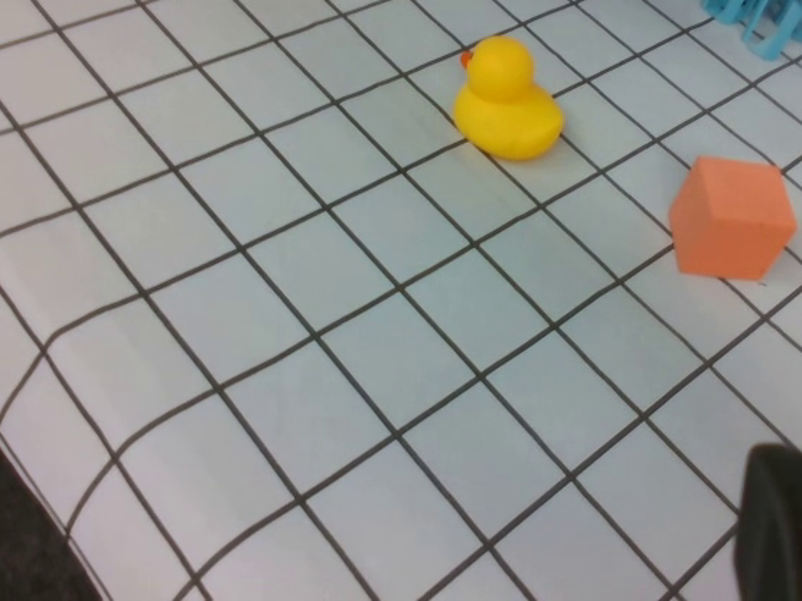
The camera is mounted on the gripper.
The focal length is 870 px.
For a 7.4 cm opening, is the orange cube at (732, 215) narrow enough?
Yes.
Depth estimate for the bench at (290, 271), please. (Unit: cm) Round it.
34 cm.
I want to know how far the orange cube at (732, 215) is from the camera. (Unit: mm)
354 mm.
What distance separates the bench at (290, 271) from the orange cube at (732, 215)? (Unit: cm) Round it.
18 cm.
